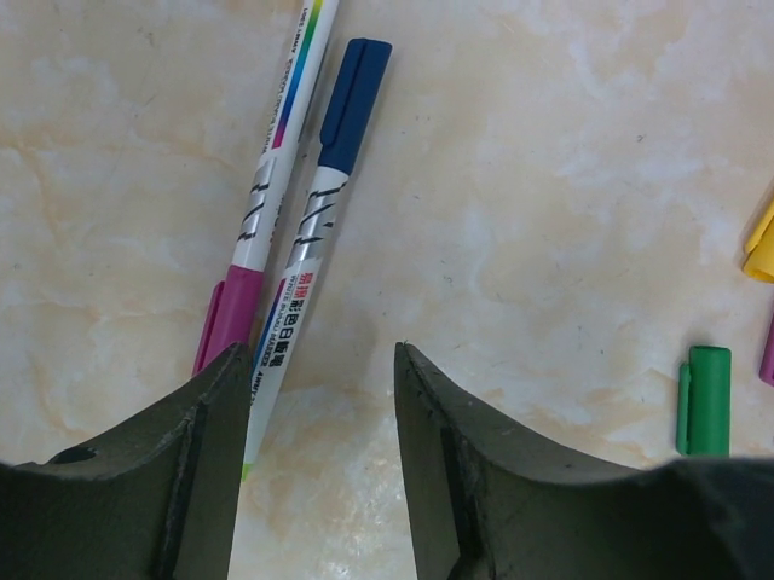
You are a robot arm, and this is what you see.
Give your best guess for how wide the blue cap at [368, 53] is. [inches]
0.5 inches
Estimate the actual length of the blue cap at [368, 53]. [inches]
1.5 inches
